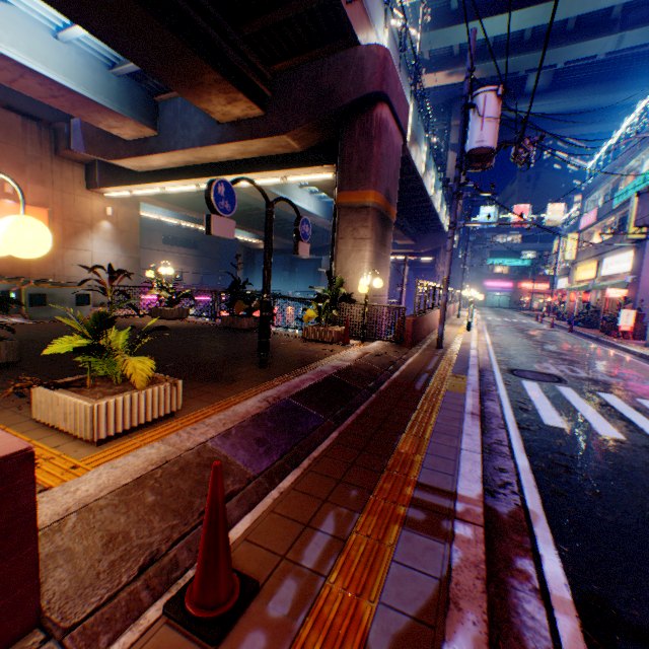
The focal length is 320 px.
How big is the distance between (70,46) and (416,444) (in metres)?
15.7

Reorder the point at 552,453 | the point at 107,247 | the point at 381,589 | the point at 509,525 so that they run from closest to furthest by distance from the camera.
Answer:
1. the point at 381,589
2. the point at 509,525
3. the point at 552,453
4. the point at 107,247

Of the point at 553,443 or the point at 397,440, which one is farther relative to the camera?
the point at 553,443

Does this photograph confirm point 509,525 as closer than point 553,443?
Yes

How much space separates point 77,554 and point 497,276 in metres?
74.3

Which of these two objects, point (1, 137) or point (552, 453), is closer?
point (552, 453)

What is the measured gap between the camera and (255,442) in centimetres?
352

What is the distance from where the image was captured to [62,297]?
1106cm

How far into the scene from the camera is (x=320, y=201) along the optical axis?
27.8 meters

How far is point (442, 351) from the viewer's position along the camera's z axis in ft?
35.2

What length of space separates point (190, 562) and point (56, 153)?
22354mm

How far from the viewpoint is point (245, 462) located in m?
3.17

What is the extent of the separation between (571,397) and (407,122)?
1147cm

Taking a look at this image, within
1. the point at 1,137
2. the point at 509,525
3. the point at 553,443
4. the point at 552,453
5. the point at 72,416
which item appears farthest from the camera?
the point at 1,137

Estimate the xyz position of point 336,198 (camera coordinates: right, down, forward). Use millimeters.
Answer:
(407, -4410, 11336)

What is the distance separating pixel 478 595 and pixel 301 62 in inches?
539

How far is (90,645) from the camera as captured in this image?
162 centimetres

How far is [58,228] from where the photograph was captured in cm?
1738

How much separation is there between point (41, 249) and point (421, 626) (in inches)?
131

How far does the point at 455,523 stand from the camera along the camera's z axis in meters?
2.68

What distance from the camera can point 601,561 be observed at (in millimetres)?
2658

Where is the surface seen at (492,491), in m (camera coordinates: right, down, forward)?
(1.81, 1.79, 3.49)

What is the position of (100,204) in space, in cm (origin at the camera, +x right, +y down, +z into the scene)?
(-1320, -709, 1916)
